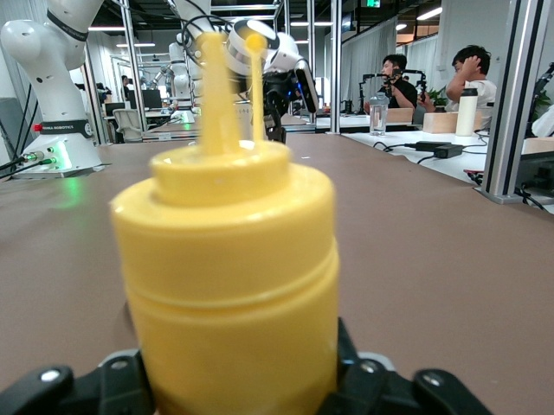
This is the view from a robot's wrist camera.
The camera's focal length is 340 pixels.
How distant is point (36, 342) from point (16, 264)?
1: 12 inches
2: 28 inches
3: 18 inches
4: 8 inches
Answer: 4
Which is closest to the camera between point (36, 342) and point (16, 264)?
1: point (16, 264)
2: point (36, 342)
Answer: 2
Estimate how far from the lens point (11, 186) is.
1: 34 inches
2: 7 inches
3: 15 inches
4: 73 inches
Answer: 1
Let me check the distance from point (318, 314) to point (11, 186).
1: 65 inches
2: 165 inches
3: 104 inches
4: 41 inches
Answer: 4
